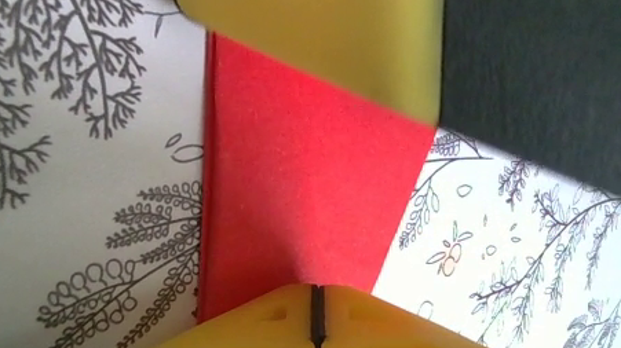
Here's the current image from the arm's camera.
What translation, sideways and vertical only, points the jaws at the red paper seen at (311, 169)? No need to be exact. Reply in plain English. -> To face the red paper seen at (311, 169) head-on, the hand should translate 1 millimetre to the left and 22 millimetres up.
Need depth of the red paper seen at (311, 169) from the camera. No need to be exact. Reply in plain English. -> The red paper seen at (311, 169) is at a depth of 94 millimetres.
